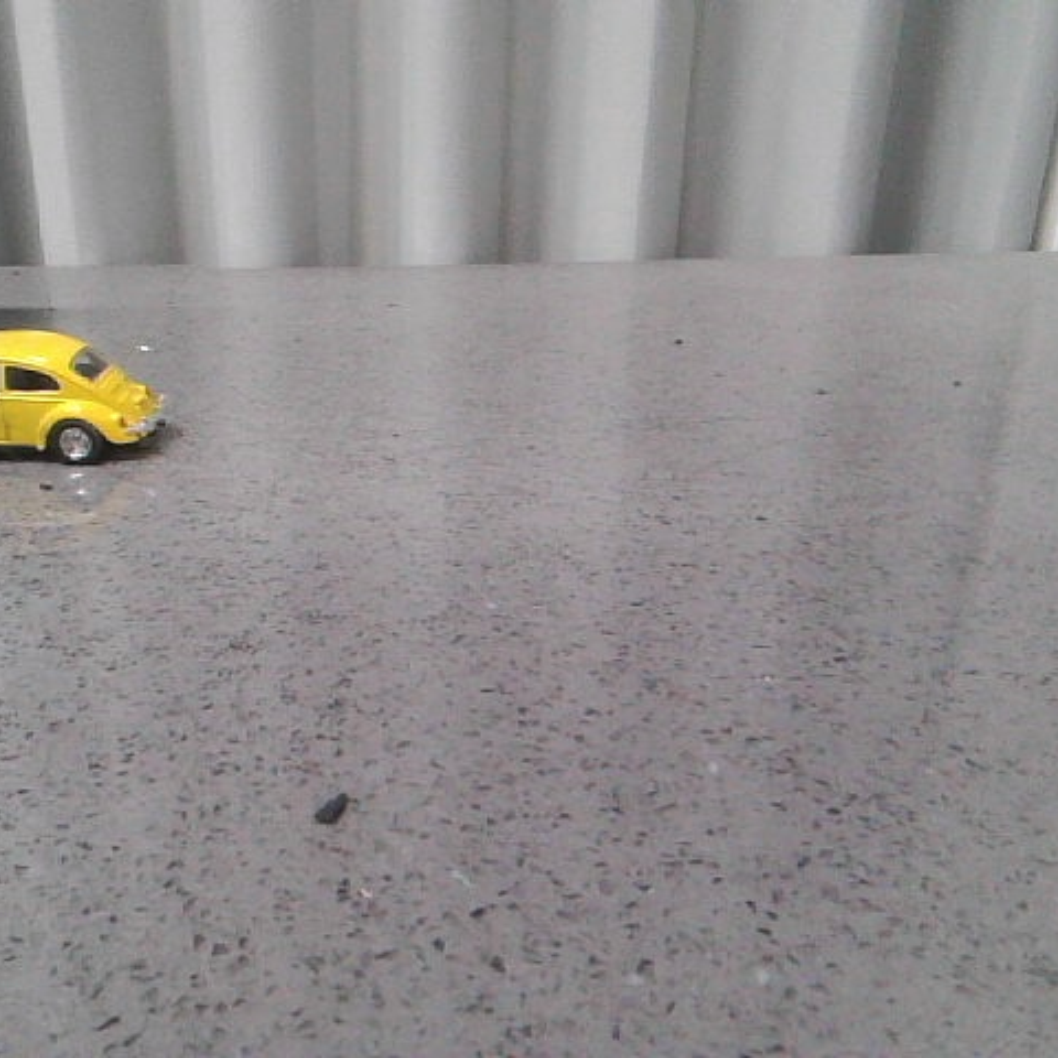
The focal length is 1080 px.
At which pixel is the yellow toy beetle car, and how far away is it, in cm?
(54, 391), 37.9 cm
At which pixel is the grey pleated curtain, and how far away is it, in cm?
(102, 131), 71.4 cm
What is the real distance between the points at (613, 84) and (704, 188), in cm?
13.0
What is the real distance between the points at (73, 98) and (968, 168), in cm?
58.3
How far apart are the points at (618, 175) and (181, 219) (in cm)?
31.5
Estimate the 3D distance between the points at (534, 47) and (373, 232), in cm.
16.6
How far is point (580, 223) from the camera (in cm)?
72.5
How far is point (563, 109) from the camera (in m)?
0.725
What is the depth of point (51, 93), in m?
0.690
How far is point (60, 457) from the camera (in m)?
0.382
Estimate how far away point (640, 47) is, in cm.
67.2
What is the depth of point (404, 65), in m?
0.689
